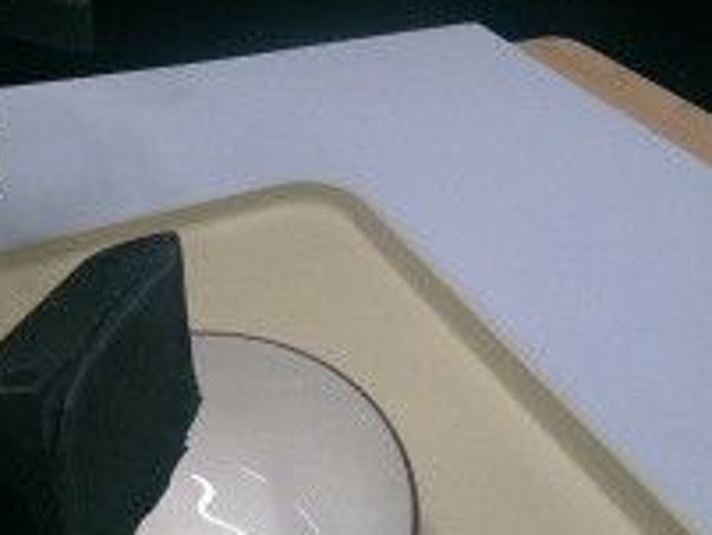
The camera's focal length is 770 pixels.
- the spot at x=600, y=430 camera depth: 27.2 centimetres
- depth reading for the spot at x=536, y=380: 29.1 centimetres
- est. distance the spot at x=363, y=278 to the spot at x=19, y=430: 29.1 centimetres
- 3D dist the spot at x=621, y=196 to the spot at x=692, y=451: 18.0 centimetres
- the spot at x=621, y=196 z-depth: 42.7 centimetres
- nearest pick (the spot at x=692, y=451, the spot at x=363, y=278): the spot at x=692, y=451
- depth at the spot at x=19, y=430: 6.4 centimetres
